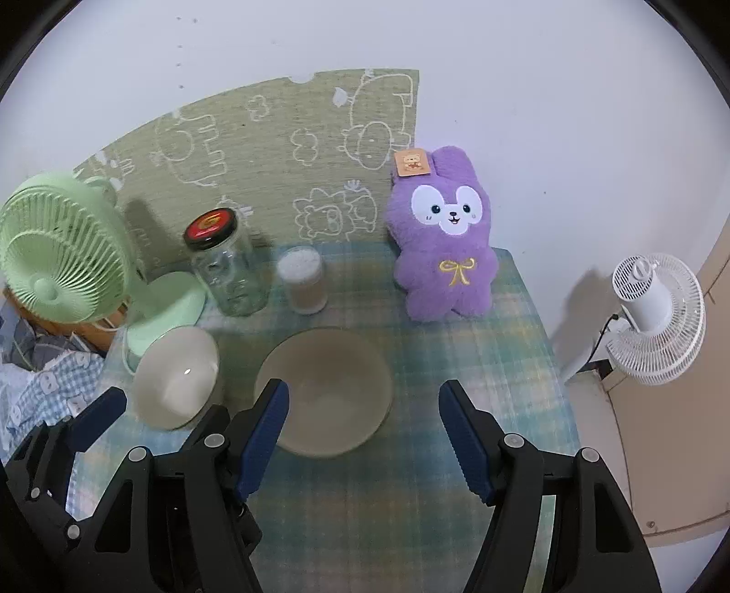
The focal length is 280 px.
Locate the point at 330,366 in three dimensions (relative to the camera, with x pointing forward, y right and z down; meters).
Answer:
(0.274, -0.033, 0.053)

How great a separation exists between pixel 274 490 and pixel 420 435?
0.162m

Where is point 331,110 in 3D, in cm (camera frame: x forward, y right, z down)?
(27.9, -3.9, -24.8)

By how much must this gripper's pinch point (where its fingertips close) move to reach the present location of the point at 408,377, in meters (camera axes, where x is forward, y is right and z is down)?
(0.180, 0.050, 0.037)

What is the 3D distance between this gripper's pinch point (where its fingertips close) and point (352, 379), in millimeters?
144

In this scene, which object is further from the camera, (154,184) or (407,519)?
(154,184)

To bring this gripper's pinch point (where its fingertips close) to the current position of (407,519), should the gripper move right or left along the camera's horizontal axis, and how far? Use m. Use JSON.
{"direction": "right", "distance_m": 0.041}

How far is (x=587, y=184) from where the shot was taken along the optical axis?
0.329 metres

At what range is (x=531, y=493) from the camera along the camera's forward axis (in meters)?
0.051

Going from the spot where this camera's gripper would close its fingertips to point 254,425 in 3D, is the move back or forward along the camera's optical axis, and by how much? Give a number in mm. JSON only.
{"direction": "back", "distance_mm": 47}

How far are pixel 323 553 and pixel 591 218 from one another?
2.148 ft

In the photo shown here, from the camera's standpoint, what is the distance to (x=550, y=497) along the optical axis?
203 millimetres

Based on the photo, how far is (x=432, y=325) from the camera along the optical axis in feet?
1.147

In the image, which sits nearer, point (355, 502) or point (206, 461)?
point (206, 461)

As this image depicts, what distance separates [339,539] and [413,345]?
0.770 feet

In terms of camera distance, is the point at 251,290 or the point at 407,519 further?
the point at 251,290

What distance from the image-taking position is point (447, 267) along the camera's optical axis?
1.011 ft

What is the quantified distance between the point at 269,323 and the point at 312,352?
0.126 meters

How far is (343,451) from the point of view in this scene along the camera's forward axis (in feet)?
0.652

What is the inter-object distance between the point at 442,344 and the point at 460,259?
105mm

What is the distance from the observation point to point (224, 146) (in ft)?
0.985

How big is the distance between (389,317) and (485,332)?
12.7cm

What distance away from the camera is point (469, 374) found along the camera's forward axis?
0.305m

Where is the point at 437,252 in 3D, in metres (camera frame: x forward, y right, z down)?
(0.306, 0.084, -0.068)

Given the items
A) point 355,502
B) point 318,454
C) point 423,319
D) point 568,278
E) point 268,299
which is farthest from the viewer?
point 568,278

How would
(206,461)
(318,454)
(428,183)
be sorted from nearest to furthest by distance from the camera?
(206,461) < (318,454) < (428,183)

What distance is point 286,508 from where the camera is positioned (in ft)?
0.731
